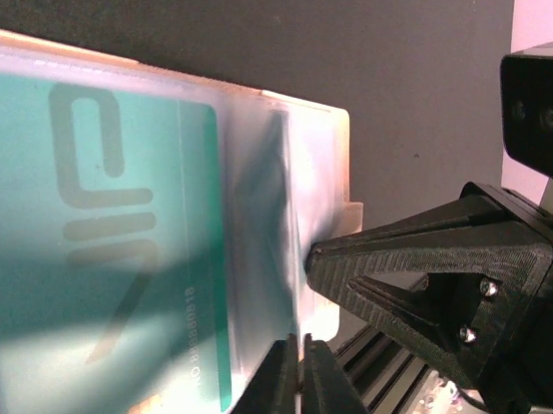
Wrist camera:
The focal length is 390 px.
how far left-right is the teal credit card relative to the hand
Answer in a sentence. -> It comes to 1.7 in left.
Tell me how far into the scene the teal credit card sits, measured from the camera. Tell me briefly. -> 3.3 in from the camera.
